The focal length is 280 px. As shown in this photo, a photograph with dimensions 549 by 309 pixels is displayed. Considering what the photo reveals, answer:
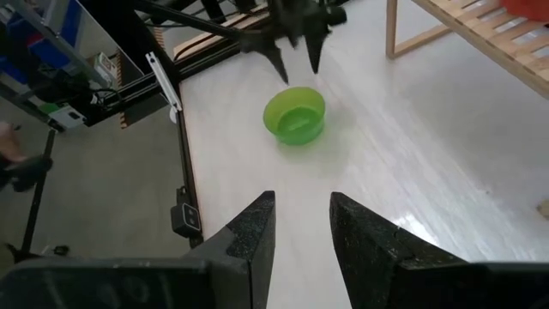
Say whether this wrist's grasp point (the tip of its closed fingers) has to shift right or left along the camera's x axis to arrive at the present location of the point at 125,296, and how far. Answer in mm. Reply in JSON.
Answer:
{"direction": "left", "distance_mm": 30}

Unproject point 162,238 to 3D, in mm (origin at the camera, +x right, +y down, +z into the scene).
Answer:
(-699, 490, 1653)

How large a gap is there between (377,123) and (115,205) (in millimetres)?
1976

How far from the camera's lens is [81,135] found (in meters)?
2.544

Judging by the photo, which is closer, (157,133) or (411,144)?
(411,144)

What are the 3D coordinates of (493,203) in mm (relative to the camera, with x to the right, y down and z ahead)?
(312, 69, 399)

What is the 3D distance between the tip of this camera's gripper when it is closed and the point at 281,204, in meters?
0.397

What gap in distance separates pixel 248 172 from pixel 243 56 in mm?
382

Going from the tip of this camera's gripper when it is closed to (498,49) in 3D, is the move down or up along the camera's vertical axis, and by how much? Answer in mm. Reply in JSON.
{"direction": "up", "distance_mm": 141}

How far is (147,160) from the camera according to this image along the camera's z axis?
205.9cm

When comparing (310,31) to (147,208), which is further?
(147,208)

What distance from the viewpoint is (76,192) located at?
2.137 metres

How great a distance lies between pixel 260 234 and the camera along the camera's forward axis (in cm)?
6.9

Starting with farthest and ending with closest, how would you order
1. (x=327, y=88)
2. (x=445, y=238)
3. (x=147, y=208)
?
(x=147, y=208), (x=327, y=88), (x=445, y=238)

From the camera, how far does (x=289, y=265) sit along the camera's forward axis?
44.2 centimetres

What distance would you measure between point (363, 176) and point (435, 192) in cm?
11.2

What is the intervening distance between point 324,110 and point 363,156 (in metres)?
0.112

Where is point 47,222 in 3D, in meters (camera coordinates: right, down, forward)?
(-1.745, 0.500, 2.064)

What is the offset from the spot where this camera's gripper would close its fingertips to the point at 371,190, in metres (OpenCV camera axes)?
(0.144, 0.039, 0.353)

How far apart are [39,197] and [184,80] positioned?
2306 millimetres

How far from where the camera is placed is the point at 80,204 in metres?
2.051

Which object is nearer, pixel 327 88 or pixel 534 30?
pixel 534 30

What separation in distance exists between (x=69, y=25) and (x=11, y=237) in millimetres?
1853

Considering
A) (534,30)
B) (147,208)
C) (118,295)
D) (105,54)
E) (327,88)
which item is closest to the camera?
(118,295)

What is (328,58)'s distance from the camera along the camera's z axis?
0.660 metres

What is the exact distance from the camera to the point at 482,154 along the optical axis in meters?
0.437

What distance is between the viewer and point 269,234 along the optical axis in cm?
8.4
